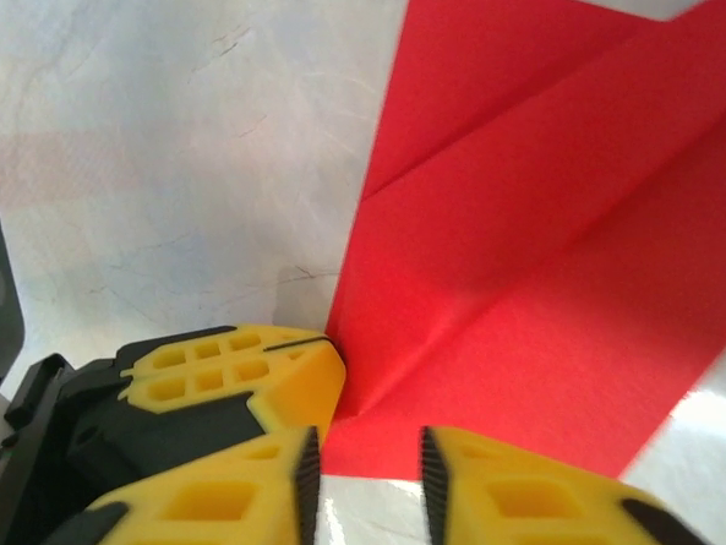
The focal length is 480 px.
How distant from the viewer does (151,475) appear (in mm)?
121

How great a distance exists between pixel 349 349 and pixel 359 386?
0.013 m

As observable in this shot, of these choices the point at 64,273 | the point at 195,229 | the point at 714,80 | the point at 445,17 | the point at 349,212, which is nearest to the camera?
the point at 714,80

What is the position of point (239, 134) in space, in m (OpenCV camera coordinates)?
(-0.043, -0.048, 0.167)

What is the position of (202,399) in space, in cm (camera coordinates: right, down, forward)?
(-4.4, 3.5, 13.1)

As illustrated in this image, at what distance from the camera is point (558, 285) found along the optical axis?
0.370 feet

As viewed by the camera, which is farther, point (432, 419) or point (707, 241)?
point (432, 419)

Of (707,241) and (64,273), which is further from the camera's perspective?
(64,273)

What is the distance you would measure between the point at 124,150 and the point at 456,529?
0.702ft

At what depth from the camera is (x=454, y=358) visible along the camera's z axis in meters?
0.137

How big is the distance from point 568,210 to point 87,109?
0.225 metres

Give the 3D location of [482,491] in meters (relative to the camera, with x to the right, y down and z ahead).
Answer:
(0.016, 0.030, 0.066)

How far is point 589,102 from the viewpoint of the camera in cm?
9.7

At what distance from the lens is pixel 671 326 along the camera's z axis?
101mm

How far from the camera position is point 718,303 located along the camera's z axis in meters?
0.094

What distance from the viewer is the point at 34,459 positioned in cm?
11.8

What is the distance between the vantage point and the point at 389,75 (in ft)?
0.407

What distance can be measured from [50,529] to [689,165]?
157 millimetres

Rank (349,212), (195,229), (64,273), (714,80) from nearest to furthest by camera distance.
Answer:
(714,80) → (349,212) → (195,229) → (64,273)

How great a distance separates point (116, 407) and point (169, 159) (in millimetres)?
107

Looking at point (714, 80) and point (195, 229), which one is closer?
point (714, 80)

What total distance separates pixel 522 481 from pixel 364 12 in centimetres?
11.4

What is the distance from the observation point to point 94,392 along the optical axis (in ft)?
0.461
